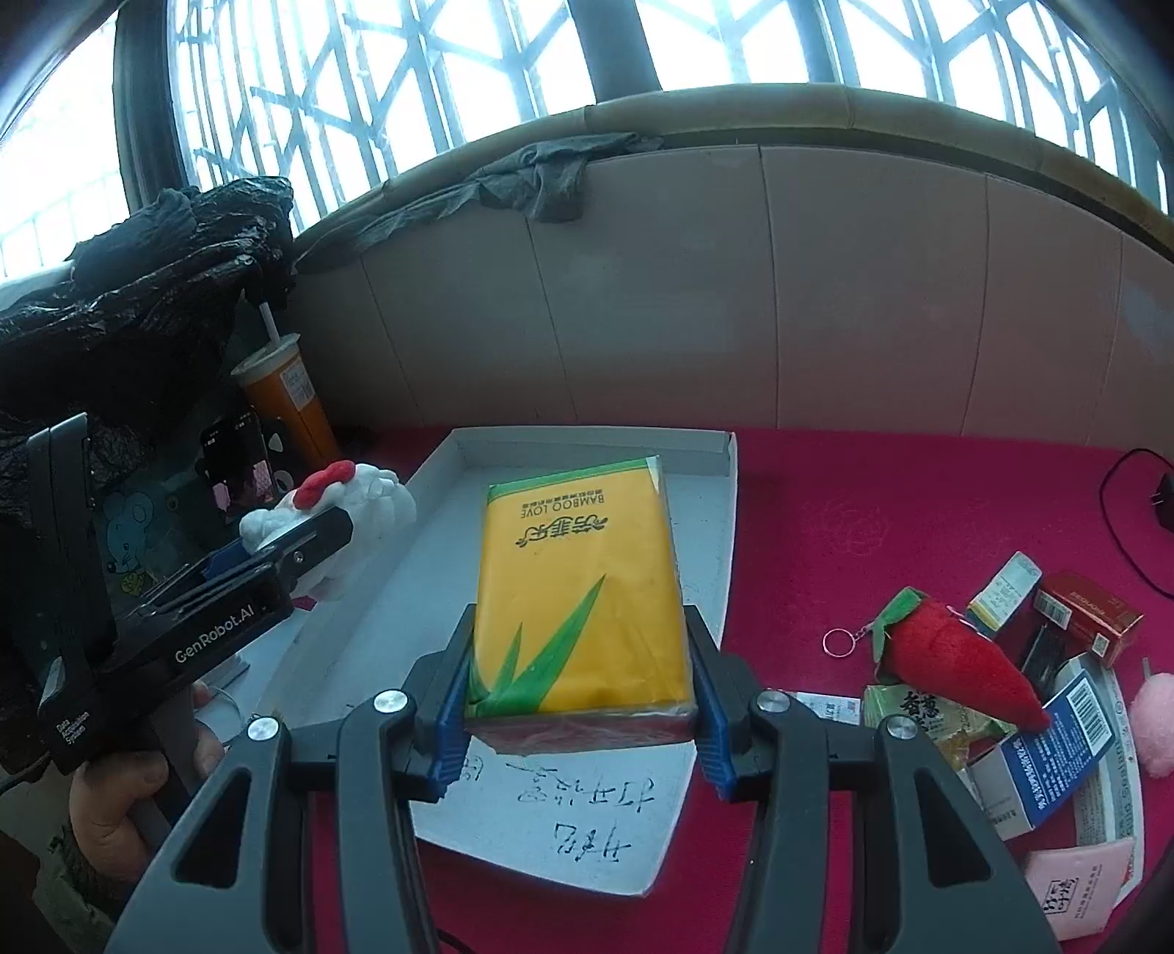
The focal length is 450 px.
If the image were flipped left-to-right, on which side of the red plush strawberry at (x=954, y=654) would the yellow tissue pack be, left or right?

right

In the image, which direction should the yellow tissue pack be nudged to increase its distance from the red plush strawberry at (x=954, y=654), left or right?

left

